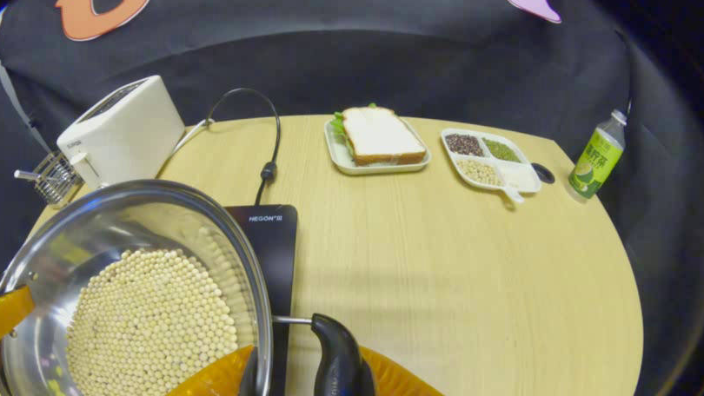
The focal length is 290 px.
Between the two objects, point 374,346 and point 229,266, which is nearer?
point 229,266

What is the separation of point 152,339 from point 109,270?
9.8 cm

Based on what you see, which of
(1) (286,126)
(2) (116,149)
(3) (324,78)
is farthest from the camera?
(3) (324,78)

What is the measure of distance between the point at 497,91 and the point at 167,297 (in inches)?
31.24

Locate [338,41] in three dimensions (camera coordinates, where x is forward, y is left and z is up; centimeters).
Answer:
(51.7, 0.8, 38.7)

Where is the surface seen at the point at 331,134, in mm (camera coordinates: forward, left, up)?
(460, 31, 122)

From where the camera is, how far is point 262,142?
467 millimetres

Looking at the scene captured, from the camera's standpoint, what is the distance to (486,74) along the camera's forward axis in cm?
56.8

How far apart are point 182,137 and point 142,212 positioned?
0.39 metres

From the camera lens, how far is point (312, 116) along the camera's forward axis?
0.54m

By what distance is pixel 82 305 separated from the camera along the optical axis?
0.500ft

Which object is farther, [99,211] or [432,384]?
[432,384]

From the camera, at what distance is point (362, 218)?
0.35 metres

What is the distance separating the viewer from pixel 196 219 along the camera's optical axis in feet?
0.57

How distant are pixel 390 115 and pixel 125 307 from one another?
47.6cm

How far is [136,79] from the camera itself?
47.0 centimetres

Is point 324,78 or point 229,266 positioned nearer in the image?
point 229,266

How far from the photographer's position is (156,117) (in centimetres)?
38.5

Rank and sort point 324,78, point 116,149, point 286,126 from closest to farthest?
1. point 116,149
2. point 286,126
3. point 324,78

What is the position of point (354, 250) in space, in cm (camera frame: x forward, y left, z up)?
(31.2, -0.3, -6.7)

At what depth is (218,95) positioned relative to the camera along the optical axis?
22.24 inches

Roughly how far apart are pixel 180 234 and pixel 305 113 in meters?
0.52

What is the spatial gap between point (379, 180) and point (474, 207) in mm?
144
